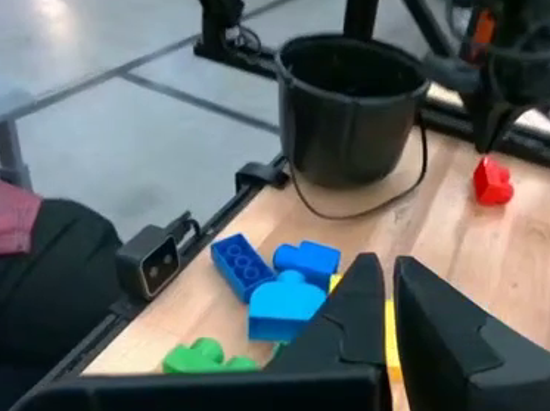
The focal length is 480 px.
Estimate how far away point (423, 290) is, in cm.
8.4
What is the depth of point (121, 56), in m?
2.595
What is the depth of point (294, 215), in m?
0.519
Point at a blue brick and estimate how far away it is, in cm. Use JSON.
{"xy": [244, 268], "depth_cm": 42.3}
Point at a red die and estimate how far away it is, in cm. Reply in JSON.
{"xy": [493, 176], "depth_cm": 57.9}
